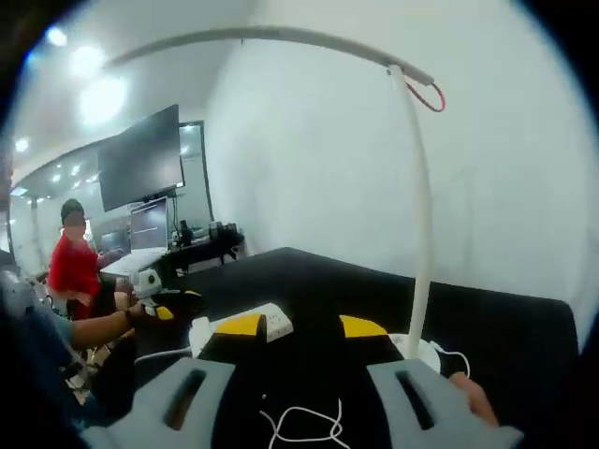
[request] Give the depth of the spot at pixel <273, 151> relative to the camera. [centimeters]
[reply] 95.3 cm
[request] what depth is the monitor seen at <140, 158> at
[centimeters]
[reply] 61.2 cm
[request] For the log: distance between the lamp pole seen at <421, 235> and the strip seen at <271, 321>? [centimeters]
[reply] 30.3 cm
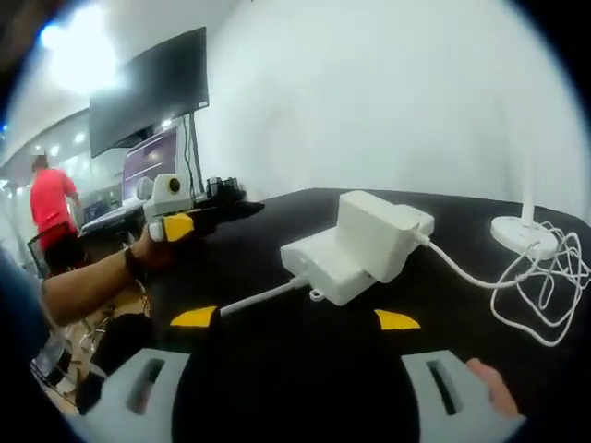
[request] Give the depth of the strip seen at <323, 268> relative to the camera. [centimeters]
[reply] 15.3 cm
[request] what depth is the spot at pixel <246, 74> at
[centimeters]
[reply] 101.0 cm
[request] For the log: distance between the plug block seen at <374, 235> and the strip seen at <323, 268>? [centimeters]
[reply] 4.8 cm
